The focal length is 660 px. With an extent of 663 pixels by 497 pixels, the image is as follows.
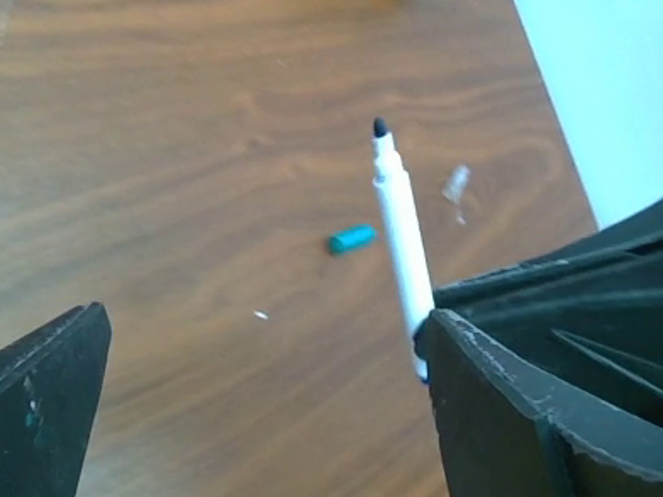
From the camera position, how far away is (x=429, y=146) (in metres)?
0.497

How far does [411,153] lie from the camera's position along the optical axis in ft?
1.572

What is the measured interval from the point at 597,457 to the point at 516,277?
12.3 centimetres

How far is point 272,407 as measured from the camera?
0.344 m

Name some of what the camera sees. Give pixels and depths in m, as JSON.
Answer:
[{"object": "held pen", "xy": [401, 236], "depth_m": 0.179}, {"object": "teal cap", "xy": [348, 240], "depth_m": 0.398}]

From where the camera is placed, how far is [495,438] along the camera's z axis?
0.106m

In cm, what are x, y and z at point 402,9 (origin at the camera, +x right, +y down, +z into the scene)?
(5.6, -18.9, 51.6)

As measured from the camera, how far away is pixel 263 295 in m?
0.357

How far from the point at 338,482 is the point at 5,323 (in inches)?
7.64

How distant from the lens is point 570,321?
0.610 ft

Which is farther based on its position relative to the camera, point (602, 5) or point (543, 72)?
point (543, 72)

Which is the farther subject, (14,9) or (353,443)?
(353,443)

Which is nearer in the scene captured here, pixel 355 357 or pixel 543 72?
pixel 355 357

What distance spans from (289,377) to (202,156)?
12.6cm

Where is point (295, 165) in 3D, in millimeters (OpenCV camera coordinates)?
(-22, -50, 395)

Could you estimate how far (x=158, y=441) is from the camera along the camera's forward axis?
0.297 meters

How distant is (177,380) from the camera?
310mm

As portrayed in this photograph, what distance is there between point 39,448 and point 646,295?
5.80 inches
